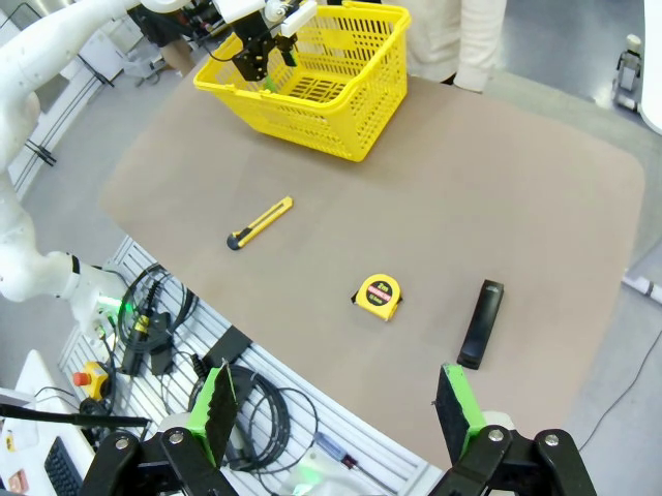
Which of the tape measure at (380, 295) and the spot at (146, 29) is at the greater distance from the camera? Return JSON.
=> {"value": "spot at (146, 29)"}
Which of the spot at (459, 184) and the spot at (480, 313) is at the greater distance from the camera? Return JSON.
=> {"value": "spot at (459, 184)"}
Which of the spot at (457, 266) and the spot at (547, 84) is at the greater distance from the camera? Return JSON.
=> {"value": "spot at (547, 84)"}
Which of the spot at (146, 122) and the spot at (424, 374) is at the greater distance from the camera? Return JSON.
=> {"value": "spot at (146, 122)"}
How far is it from the spot at (547, 84) over to the tape measure at (380, 295), in inches? Return JSON.
=> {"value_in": 71.8}
